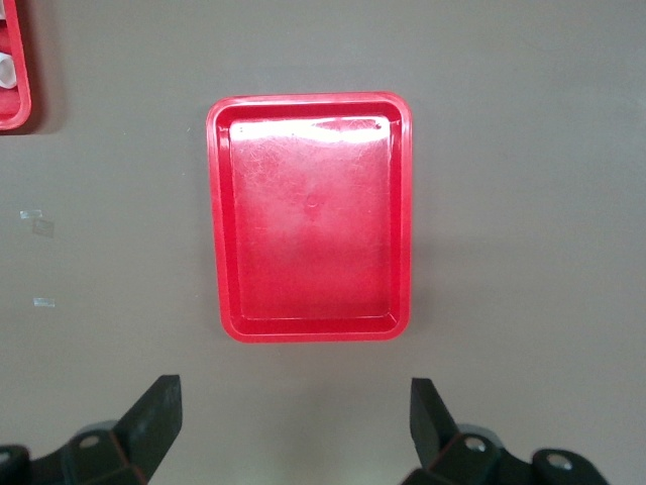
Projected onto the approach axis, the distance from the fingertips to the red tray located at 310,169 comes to 38.9 centimeters.
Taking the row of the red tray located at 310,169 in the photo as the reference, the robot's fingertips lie below it.
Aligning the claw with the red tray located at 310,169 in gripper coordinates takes 0.6 centimeters to the left and 11.8 centimeters up.
